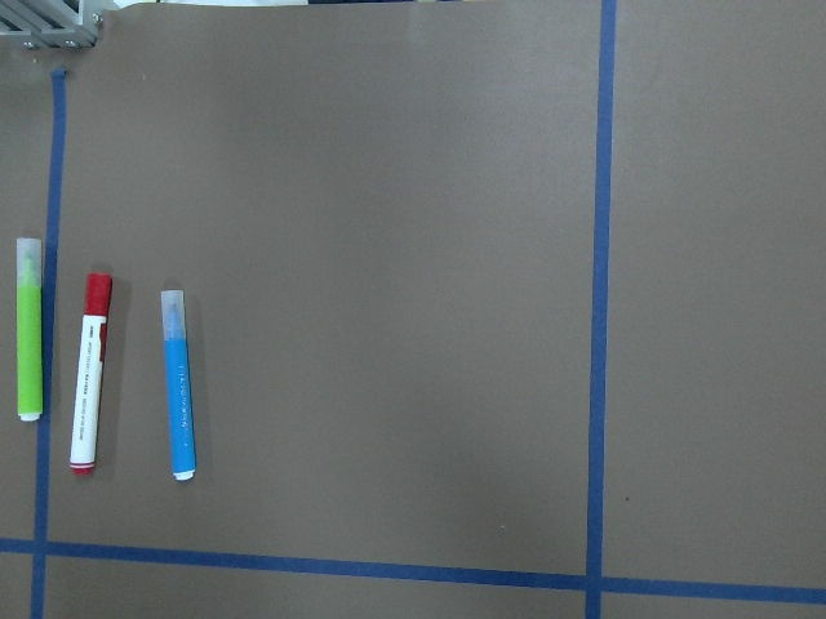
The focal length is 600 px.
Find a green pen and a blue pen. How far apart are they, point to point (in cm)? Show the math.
Green pen: pixel (30, 263), depth ≈ 43.7 cm
Blue pen: pixel (182, 439), depth ≈ 41.7 cm
Gap across the image ≈ 17.3 cm
Depth gap = 43.7 - 41.7 = 2.0 cm
Total distance = sqrt(gap across the image^2 + depth gap^2) = sqrt(17.3^2 + 2.0^2) = 17.4 cm
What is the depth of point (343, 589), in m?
0.412
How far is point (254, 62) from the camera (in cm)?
43.6
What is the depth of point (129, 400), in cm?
43.3
